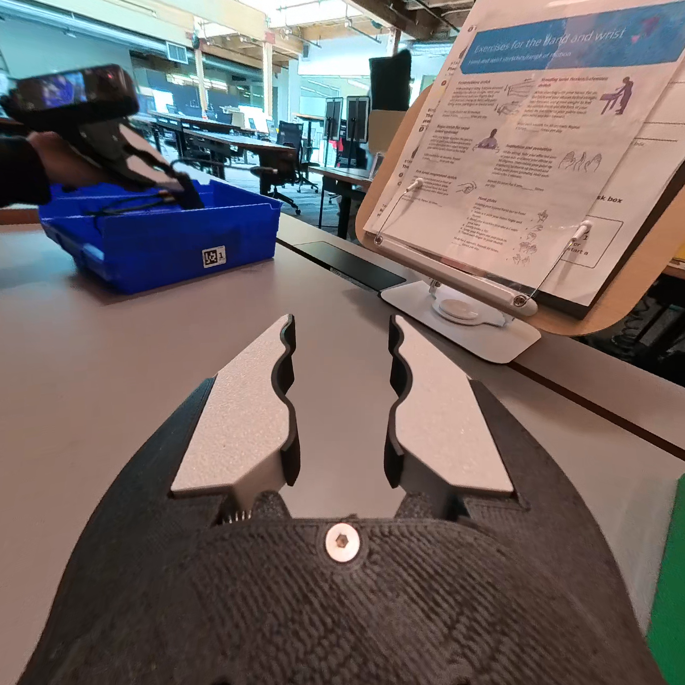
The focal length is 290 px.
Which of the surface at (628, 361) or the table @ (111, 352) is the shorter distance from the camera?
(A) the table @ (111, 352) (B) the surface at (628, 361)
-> A
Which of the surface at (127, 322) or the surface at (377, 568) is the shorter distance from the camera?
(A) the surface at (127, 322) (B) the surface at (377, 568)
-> B
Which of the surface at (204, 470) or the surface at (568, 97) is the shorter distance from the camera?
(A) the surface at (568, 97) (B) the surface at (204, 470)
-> B
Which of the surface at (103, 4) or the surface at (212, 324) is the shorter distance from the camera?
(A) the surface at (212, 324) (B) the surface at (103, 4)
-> A
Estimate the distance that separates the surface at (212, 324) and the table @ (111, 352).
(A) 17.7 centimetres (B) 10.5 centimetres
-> B
